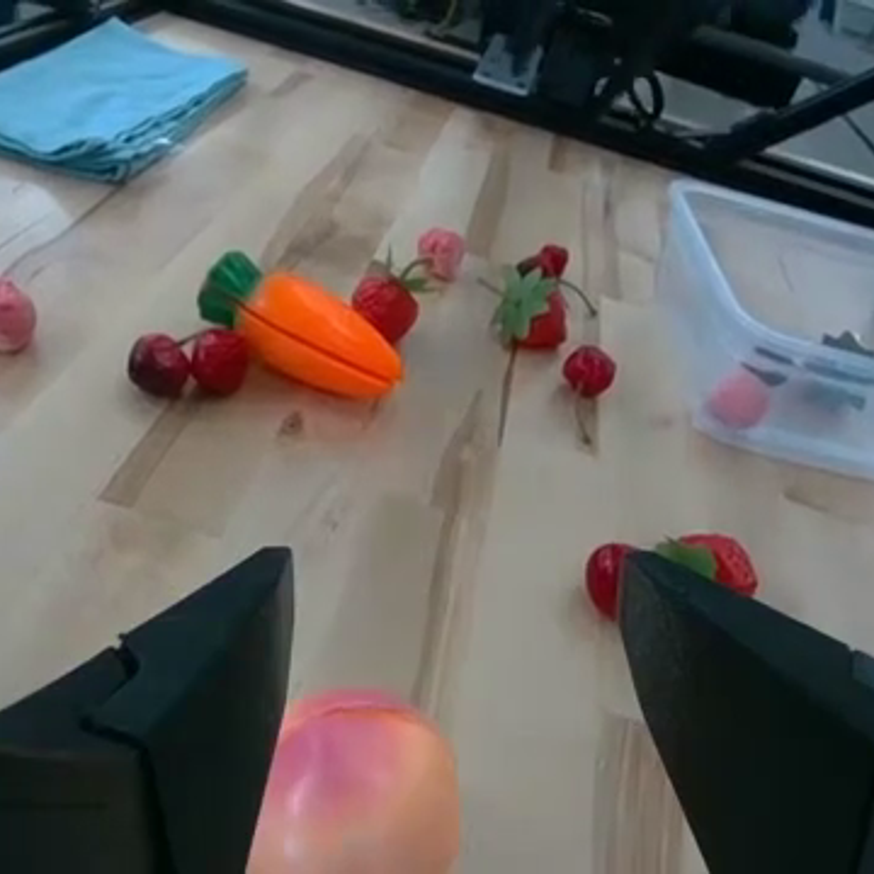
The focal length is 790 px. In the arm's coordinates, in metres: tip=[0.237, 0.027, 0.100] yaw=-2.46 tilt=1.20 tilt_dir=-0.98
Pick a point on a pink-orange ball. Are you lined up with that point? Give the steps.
Pink-orange ball: pixel (345, 782)
Where the gripper would land if lowered vertically: (335, 861)
Error right in the picture ≈ 0.001 m
Error up in the picture ≈ 0.016 m
Picture right, in the arm's axes = (cos(yaw), sin(yaw)) = (cos(-2.46), sin(-2.46)) = (-0.777, -0.630)
Picture up, in the arm's axes = (-sin(yaw), cos(yaw)) = (0.630, -0.777)
Move = error right * picture right + error up * picture up = 0.001 * (-0.777, -0.630) + 0.016 * (0.630, -0.777) = (0.009, -0.013) m
Target = tip + move = (0.237, 0.027) + (0.009, -0.013) = (0.246, 0.014) m
Distance to move = sqrt(0.009^2 + (-0.013)^2) = 0.016 m
Lined up (within 0.02 m)? 0.016 < 0.02, so yes
